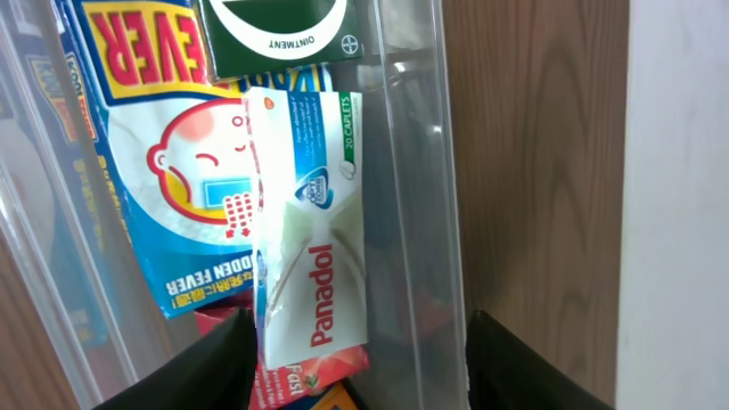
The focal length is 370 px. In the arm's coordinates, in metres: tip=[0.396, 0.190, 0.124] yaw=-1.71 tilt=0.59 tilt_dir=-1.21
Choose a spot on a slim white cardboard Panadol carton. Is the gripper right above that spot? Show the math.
Slim white cardboard Panadol carton: at (309, 229)
Spot straight below the gripper: (275, 261)
Error right in the picture ~ 0.014 m
Error up in the picture ~ 0.013 m
Picture right, in the arm's axes = (cos(yaw), sin(yaw)) = (cos(-1.71), sin(-1.71)) = (-0.139, -0.990)
Picture up, in the arm's axes = (-sin(yaw), cos(yaw)) = (0.990, -0.139)
Move = error right * picture right + error up * picture up = 0.014 * (-0.139, -0.990) + 0.013 * (0.990, -0.139) = (0.011, -0.016) m
Goal = tip + move = (0.396, 0.190) + (0.011, -0.016) = (0.407, 0.174) m
Distance to move = sqrt(0.011**2 + (-0.016)**2) = 0.019 m
Lined up (within 0.02 m)? 0.019 < 0.02, so yes
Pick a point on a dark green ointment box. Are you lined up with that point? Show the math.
Dark green ointment box: at (286, 29)
Spot straight below the gripper: (275, 261)
Error right in the picture ~ 0.007 m
Error up in the picture ~ 0.094 m
Picture right, in the arm's axes = (cos(yaw), sin(yaw)) = (cos(-1.71), sin(-1.71)) = (-0.139, -0.990)
Picture up, in the arm's axes = (-sin(yaw), cos(yaw)) = (0.990, -0.139)
Move = error right * picture right + error up * picture up = 0.007 * (-0.139, -0.990) + 0.094 * (0.990, -0.139) = (0.092, -0.020) m
Goal = tip + move = (0.396, 0.190) + (0.092, -0.020) = (0.488, 0.170) m
Distance to move = sqrt(0.092**2 + (-0.020)**2) = 0.094 m
Lined up (within 0.02 m)? 0.094 >= 0.02, so no
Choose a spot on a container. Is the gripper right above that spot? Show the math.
Container: at (416, 171)
Spot straight below the gripper: (275, 261)
Error right in the picture ~ 0.119 m
Error up in the picture ~ 0.031 m
Picture right, in the arm's axes = (cos(yaw), sin(yaw)) = (cos(-1.71), sin(-1.71)) = (-0.139, -0.990)
Picture up, in the arm's axes = (-sin(yaw), cos(yaw)) = (0.990, -0.139)
Move = error right * picture right + error up * picture up = 0.119 * (-0.139, -0.990) + 0.031 * (0.990, -0.139) = (0.014, -0.122) m
Goal = tip + move = (0.396, 0.190) + (0.014, -0.122) = (0.410, 0.068) m
Distance to move = sqrt(0.014**2 + (-0.122)**2) = 0.123 m
Lined up (within 0.02 m)? 0.123 >= 0.02, so no
